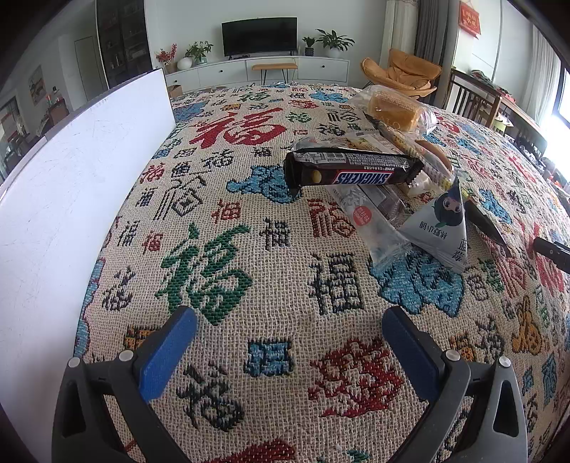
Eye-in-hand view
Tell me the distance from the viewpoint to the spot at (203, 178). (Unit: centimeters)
18.3 centimeters
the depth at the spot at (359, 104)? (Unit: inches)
10.4 inches
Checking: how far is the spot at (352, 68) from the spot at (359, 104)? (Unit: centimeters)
251.9 centimeters
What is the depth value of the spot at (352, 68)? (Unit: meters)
1.853 meters
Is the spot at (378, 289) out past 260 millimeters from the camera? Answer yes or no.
No
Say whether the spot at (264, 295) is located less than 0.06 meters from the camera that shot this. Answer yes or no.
No
